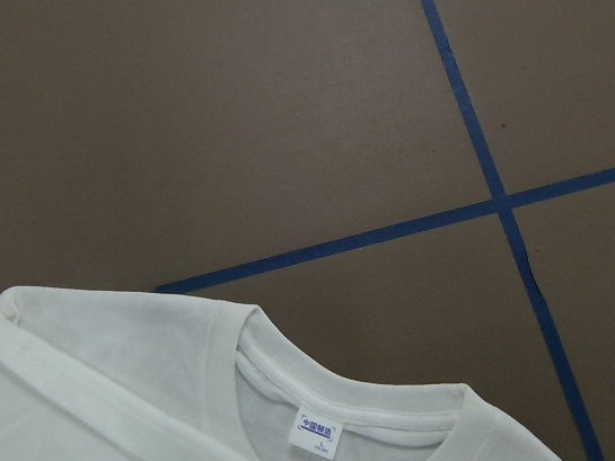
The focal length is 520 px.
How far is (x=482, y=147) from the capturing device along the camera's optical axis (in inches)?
15.25

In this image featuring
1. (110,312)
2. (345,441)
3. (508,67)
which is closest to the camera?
(345,441)

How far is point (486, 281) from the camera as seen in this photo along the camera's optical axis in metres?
0.362

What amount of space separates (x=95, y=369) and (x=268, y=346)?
12.1cm

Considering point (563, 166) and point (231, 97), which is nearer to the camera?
point (563, 166)

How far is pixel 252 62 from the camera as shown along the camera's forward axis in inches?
16.41

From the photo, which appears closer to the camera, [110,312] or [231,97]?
[110,312]

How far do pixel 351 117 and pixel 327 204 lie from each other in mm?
72

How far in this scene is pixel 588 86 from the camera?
1.296 ft

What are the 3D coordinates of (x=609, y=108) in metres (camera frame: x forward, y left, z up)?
(0.389, -0.222, 0.090)

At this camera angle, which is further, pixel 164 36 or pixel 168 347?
pixel 164 36

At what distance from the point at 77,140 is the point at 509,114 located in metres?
0.333

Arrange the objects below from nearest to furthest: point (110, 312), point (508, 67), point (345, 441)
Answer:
point (345, 441) < point (110, 312) < point (508, 67)

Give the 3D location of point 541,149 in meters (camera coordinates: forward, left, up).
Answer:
(0.384, -0.170, 0.059)

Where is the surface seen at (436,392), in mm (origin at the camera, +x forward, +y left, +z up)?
(342, -83, -105)

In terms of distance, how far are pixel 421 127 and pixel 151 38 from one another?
0.763 feet

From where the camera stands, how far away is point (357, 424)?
1.115 ft

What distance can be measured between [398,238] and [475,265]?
55 millimetres

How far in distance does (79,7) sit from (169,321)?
287 mm

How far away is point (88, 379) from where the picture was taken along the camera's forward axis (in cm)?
35.5

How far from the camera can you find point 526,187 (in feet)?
1.239

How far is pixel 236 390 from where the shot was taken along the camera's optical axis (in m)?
0.348

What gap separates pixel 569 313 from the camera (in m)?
0.354
